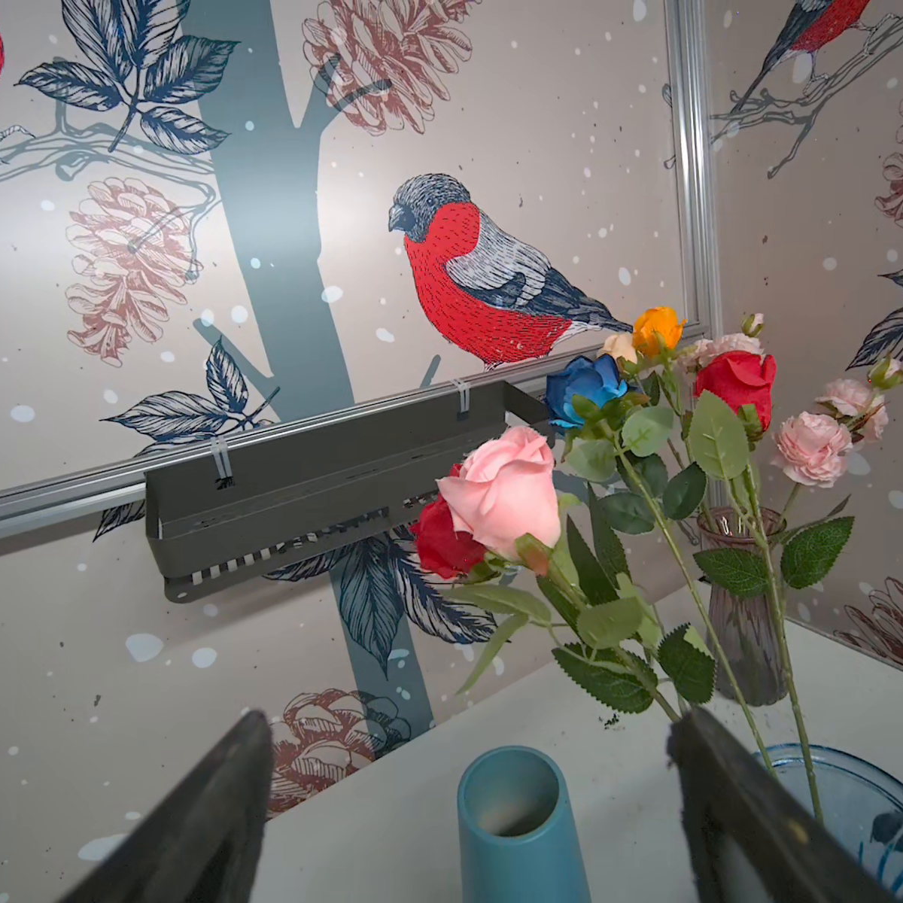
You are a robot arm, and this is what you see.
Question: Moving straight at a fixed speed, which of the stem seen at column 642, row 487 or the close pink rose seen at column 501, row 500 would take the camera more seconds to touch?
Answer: the stem

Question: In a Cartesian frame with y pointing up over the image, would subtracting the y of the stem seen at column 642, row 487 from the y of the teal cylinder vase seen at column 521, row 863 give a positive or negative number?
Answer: negative

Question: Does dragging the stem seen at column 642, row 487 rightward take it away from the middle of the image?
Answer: yes

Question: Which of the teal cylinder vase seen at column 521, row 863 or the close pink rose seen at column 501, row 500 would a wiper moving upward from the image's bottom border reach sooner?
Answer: the teal cylinder vase

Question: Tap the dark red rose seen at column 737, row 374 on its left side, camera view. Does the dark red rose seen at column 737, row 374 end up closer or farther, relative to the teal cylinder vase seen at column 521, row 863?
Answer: farther

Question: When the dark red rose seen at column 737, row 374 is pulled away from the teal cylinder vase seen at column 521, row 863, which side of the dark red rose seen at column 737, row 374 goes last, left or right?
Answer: left

